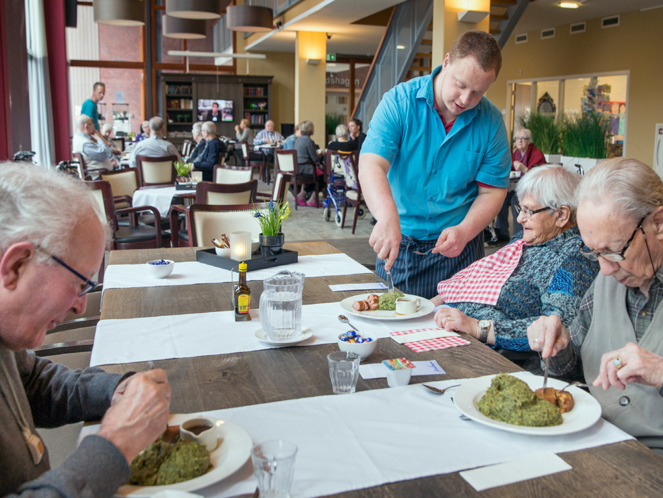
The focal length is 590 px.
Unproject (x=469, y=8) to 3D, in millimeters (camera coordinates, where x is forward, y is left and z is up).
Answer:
(8227, -1905, 3330)

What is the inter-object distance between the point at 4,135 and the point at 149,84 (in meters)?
13.8

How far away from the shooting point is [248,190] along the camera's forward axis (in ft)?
15.8

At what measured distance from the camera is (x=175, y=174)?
7.21 m

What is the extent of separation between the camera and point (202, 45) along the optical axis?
2008cm

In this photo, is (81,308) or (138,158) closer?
(81,308)

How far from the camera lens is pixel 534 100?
13242mm

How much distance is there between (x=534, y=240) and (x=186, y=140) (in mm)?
15463

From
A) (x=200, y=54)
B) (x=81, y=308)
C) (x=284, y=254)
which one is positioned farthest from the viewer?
(x=200, y=54)

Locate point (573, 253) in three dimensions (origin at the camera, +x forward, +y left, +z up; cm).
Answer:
(201, -82, -2)

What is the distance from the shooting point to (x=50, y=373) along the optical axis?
1389 mm

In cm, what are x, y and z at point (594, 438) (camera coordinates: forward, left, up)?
(118, -52, -37)

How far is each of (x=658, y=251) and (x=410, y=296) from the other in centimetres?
83

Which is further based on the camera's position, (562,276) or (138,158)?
(138,158)

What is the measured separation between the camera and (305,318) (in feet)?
6.43

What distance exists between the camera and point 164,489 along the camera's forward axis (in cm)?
98

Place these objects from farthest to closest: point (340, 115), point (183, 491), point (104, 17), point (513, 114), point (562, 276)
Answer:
point (340, 115) > point (513, 114) > point (104, 17) > point (562, 276) > point (183, 491)

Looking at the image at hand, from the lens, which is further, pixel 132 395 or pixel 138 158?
pixel 138 158

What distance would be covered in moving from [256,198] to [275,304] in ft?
12.3

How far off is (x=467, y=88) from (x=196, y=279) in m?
1.32

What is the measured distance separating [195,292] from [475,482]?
1.49 metres

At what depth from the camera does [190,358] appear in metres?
1.60

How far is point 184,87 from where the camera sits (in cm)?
1830
